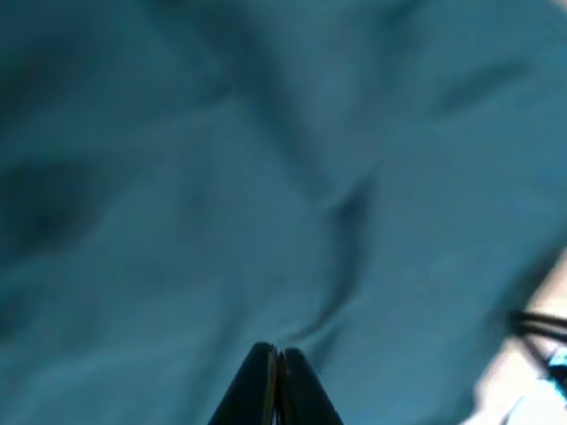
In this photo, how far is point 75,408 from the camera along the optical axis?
0.645ft

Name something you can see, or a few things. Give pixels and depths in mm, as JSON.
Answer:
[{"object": "shirt", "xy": [118, 169], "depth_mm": 149}]

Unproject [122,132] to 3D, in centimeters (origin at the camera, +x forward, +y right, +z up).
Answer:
(14.4, -5.4, 2.7)

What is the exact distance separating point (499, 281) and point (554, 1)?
237 mm

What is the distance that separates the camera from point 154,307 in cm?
18.9

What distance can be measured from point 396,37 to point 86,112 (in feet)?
0.421

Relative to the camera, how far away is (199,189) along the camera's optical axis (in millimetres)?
171

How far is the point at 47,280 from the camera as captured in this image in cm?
15.6

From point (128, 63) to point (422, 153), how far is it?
15.9 centimetres

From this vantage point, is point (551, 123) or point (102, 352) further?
point (551, 123)

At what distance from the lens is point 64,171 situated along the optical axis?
14.0 centimetres

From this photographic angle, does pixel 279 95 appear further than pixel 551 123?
No

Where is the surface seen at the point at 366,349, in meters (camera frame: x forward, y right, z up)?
(0.314, 0.060, -0.099)

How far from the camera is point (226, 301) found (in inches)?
8.33

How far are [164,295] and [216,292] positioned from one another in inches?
1.01

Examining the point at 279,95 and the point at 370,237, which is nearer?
the point at 279,95

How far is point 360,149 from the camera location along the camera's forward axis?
207 mm

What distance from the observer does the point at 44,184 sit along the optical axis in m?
0.139
